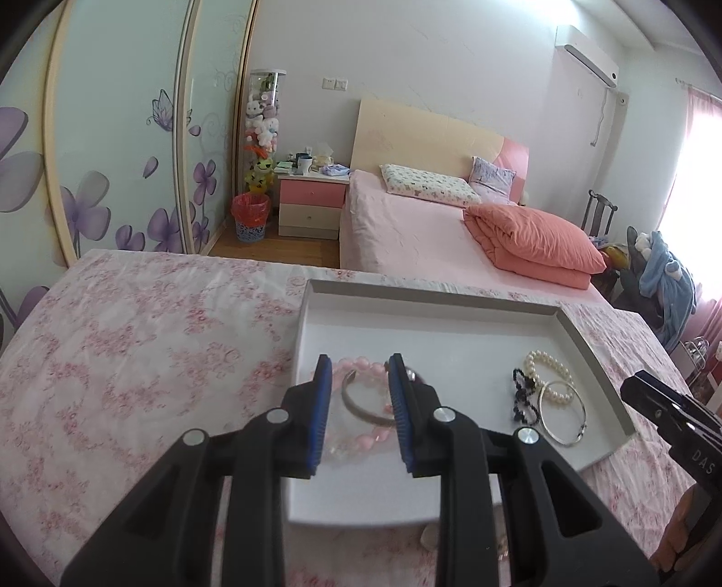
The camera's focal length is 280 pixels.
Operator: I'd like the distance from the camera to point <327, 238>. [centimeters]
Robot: 193.8 cm
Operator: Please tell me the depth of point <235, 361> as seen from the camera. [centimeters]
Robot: 21.0 cm
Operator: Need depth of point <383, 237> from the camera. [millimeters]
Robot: 1154 mm
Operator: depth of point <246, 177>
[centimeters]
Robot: 175.6 cm
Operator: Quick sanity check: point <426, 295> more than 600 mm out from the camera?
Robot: Nope
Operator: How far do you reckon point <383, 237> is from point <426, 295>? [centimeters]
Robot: 90.4 cm
